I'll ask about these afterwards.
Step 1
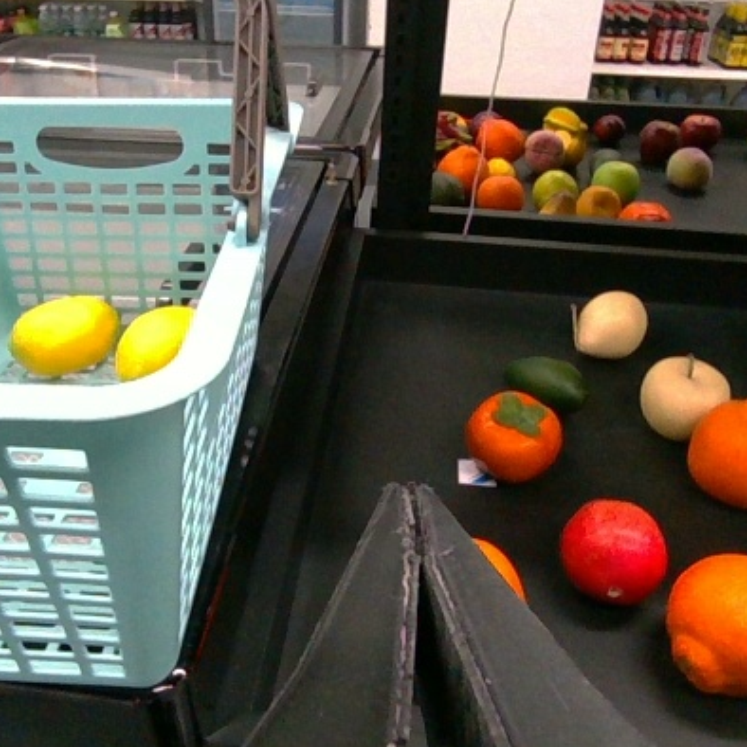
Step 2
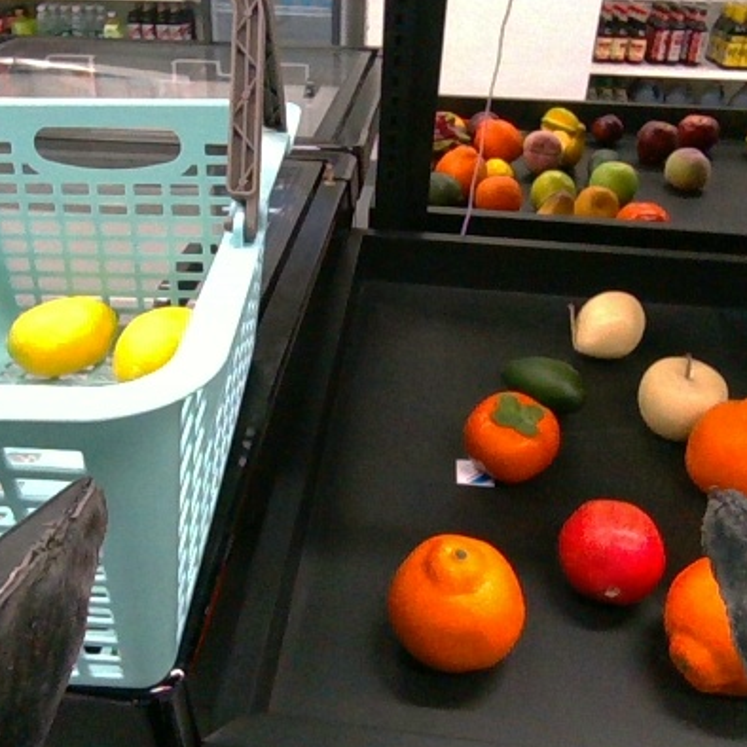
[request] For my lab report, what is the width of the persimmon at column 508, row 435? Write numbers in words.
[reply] three inches
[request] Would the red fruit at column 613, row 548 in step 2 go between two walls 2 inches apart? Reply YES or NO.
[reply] NO
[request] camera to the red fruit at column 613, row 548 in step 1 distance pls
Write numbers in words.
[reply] twenty-two inches
